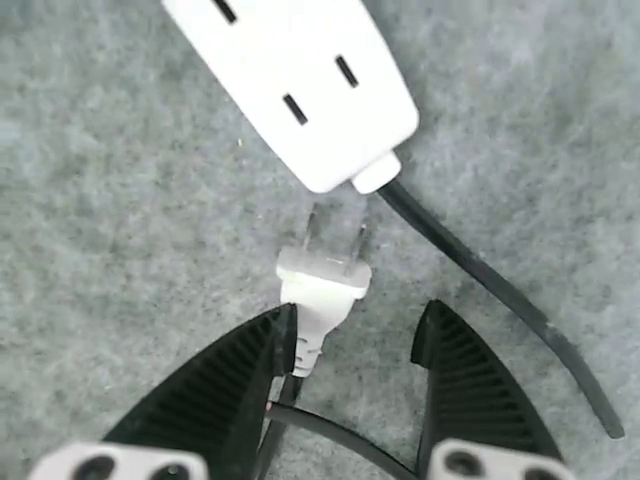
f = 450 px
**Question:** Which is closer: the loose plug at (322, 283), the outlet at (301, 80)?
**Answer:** The outlet.

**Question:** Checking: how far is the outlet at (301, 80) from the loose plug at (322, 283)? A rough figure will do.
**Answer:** 0.05 m.

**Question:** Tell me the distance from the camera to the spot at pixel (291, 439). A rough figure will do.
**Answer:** 0.14 m.

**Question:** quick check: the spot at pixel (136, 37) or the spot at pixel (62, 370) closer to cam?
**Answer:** The spot at pixel (136, 37).

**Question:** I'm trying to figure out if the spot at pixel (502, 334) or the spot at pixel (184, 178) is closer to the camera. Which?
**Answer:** The spot at pixel (184, 178).

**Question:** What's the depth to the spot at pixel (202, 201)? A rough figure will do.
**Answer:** 0.11 m.

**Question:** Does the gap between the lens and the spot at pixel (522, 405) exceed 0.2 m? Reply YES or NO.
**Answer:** NO.

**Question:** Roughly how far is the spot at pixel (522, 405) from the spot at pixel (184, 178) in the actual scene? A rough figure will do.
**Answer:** 0.09 m.

